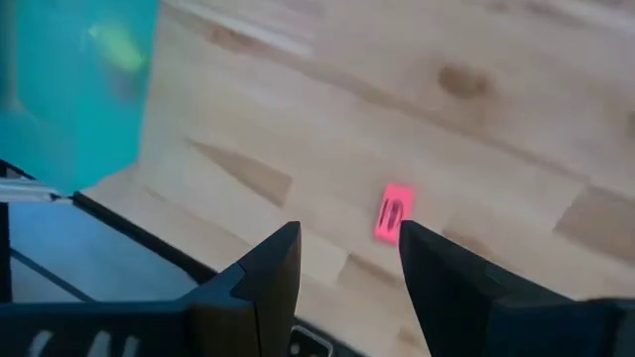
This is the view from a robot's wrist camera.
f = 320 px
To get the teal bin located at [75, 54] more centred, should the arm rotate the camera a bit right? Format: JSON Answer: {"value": "no"}
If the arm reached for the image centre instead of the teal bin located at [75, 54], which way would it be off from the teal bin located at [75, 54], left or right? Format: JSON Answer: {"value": "right"}
